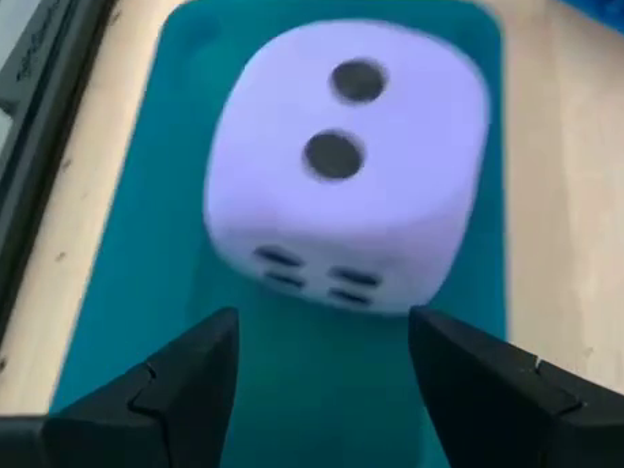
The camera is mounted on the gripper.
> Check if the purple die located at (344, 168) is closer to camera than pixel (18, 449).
No.
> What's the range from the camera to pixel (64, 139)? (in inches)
Relative to the camera, pixel (64, 139) sits at a depth of 9.0 in.
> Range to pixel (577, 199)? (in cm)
The camera sees pixel (577, 199) at a depth of 20.3 cm.
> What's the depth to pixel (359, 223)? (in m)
The camera is separated from pixel (359, 223) by 0.117 m.
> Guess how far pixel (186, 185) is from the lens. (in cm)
Looking through the camera, pixel (186, 185) is about 19.3 cm away.
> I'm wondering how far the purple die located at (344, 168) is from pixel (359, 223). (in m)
A straight line from pixel (359, 223) to the purple die located at (344, 168) would be 0.017 m long.
